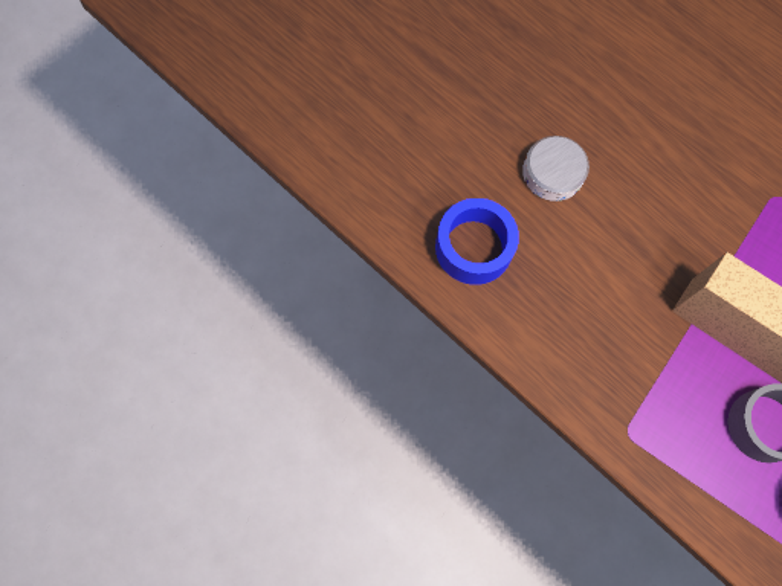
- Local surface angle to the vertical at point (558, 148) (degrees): 90
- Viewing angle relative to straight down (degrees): 17
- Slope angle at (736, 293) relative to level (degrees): 0
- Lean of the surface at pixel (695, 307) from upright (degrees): 0
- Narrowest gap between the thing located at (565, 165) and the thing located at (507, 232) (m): 0.06
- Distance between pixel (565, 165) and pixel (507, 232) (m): 0.13
